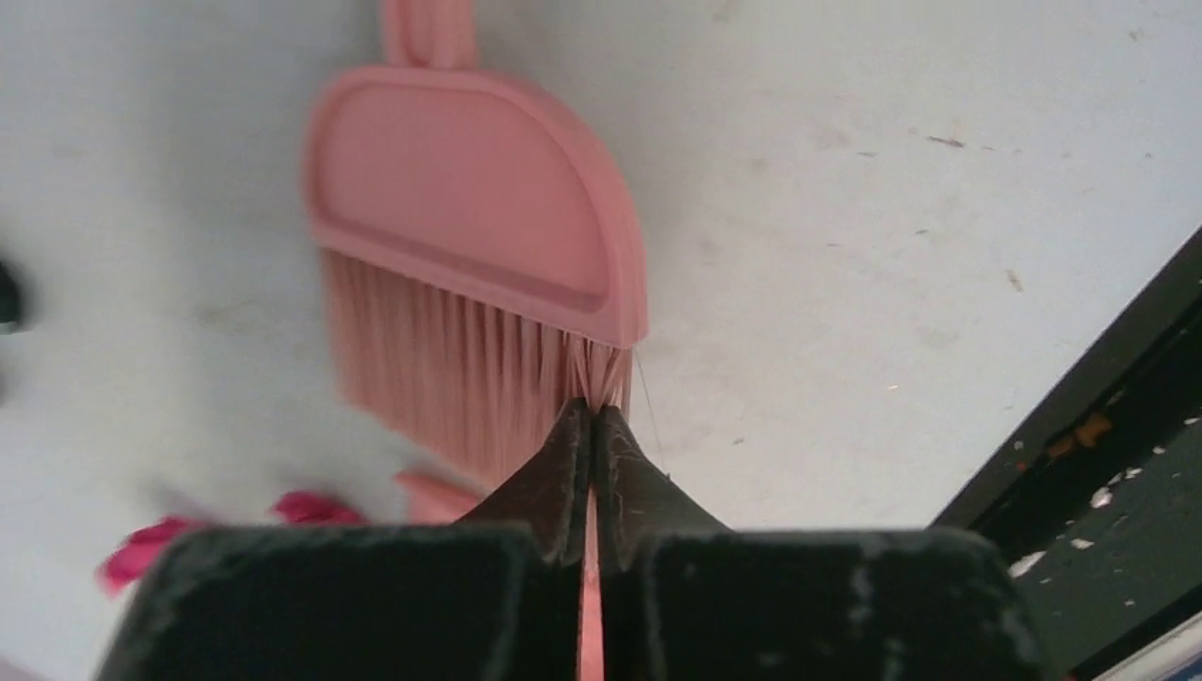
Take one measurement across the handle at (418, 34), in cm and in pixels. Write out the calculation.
Actual size ≈ 2.1 cm
Edge pixels: (383, 34), (474, 34)
Apparent size = 474 - 383 = 91 px
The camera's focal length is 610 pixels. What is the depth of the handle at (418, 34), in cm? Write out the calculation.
Depth = focal length × actual size / apparent size = 610 × 2.1 / 91 = 14.1 cm
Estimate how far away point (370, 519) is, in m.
0.274
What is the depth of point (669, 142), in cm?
15.4
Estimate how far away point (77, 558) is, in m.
0.386
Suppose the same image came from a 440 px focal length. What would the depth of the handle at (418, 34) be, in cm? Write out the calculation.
Depth = focal length × actual size / apparent size = 440 × 2.1 / 91 = 10.2 cm
